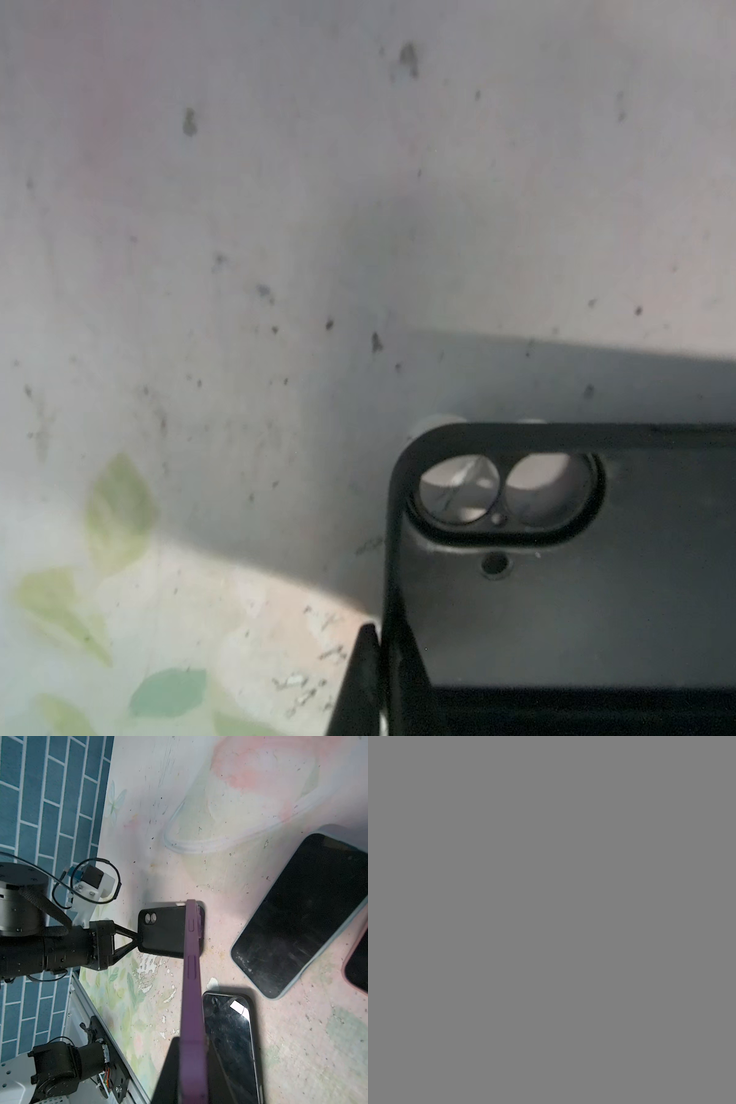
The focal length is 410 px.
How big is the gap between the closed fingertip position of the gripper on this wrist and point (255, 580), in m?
0.032

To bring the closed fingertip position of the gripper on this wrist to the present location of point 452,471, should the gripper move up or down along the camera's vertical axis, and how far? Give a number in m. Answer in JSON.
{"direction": "up", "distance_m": 0.037}

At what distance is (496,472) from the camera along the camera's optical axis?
8.6 cm

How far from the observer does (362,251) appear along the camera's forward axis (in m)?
0.077

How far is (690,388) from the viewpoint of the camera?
80 millimetres

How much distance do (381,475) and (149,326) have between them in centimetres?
5.4

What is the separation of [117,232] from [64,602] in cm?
8.6

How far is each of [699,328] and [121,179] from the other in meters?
0.109

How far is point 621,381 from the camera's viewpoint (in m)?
0.081

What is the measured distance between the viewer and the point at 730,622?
9.2 centimetres

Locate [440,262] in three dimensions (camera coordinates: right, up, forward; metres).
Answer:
(0.013, 0.018, 0.077)

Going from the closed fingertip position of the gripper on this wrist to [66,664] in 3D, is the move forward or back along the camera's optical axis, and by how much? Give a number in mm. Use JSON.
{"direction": "forward", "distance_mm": 18}

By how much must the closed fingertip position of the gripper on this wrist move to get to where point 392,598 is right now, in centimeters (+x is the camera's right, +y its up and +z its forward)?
(0.3, 0.8, 0.2)

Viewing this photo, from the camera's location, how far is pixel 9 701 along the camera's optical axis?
0.367 feet

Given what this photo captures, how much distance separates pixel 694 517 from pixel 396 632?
0.069 meters

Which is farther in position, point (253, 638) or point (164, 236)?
point (253, 638)

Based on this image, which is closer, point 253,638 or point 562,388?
point 562,388

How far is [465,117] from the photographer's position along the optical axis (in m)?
0.071

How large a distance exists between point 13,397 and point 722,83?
140mm

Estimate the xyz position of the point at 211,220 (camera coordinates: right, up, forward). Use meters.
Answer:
(-0.028, 0.024, 0.077)

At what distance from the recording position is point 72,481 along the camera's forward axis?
0.092m

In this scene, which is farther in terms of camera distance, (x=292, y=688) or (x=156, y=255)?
(x=292, y=688)

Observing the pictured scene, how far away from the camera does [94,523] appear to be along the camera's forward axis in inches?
3.74

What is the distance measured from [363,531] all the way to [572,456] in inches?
1.89

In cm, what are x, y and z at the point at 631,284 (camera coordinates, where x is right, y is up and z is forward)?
(4.9, 1.4, 7.6)
